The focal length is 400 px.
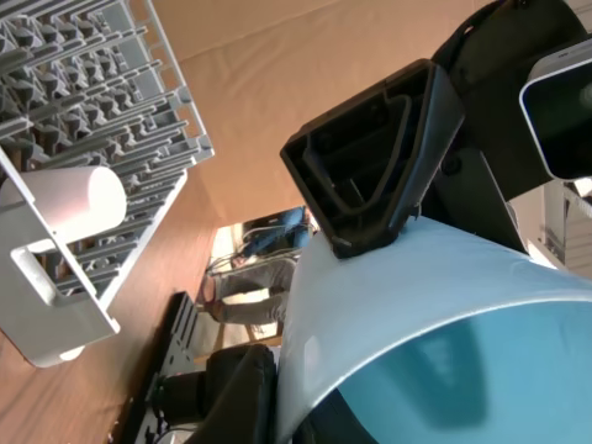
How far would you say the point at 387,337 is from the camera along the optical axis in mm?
64

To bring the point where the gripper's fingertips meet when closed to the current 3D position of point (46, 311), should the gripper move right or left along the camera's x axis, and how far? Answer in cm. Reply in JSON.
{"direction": "left", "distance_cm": 21.6}

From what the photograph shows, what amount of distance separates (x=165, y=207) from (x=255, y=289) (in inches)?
82.01

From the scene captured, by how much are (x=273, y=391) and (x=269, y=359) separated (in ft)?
0.038

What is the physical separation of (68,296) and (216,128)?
0.621m

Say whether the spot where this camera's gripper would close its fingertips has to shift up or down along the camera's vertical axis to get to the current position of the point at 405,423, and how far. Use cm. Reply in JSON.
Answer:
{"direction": "down", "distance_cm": 2.4}

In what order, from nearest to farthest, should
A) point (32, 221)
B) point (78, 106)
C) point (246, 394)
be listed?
point (246, 394) < point (32, 221) < point (78, 106)

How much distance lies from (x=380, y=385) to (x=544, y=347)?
45mm

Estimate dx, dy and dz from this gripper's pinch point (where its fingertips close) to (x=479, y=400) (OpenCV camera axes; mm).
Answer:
(58, 17, 21)

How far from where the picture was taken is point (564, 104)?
0.477 feet

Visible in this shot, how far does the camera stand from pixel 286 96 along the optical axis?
86.9 cm

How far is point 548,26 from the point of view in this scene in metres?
0.190

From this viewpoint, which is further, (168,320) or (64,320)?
(168,320)

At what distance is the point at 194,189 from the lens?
89.5 cm

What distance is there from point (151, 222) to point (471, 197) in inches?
17.31

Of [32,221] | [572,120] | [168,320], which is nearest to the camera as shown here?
[572,120]

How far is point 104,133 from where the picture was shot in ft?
1.782

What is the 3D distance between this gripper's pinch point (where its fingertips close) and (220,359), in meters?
0.432

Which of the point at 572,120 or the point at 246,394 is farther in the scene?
the point at 572,120

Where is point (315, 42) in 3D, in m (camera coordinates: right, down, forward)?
(0.038, -0.366, 0.819)

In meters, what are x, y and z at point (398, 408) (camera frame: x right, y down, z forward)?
(0.030, 0.055, 0.118)

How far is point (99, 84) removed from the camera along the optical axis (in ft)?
1.875

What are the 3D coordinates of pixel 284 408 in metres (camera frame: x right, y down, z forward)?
(-0.002, 0.030, 0.065)

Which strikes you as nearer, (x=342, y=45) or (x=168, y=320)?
(x=168, y=320)

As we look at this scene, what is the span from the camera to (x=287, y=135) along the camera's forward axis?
90.5 centimetres

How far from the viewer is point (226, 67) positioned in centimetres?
84.0

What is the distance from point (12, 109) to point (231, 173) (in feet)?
1.834
